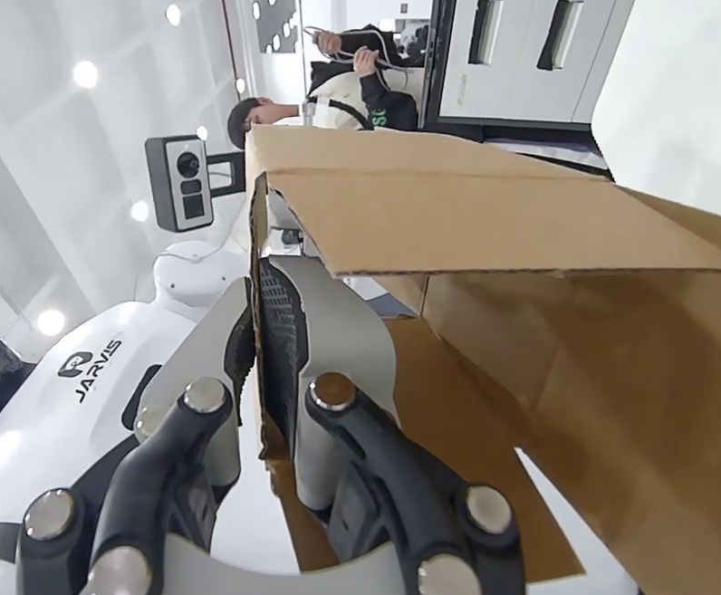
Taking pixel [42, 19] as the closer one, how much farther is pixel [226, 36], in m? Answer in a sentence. The depth of pixel [226, 36] exceeds that of pixel [42, 19] by 2.8 m.
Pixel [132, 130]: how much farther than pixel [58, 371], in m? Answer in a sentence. The front-to-back separation from pixel [58, 371] back to pixel [132, 130] is 3.8 m.
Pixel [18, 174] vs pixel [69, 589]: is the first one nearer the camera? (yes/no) no
